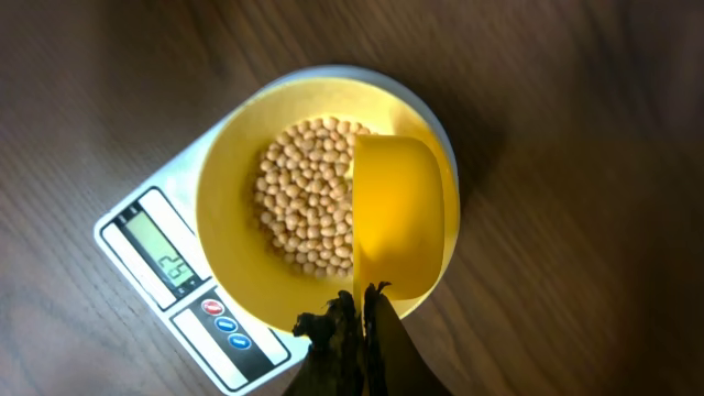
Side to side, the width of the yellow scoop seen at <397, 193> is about 2.9 centimetres.
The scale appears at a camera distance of 23.6 centimetres.
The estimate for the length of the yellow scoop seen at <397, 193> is 5.4 centimetres.
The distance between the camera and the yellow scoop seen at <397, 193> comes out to 11.1 centimetres.
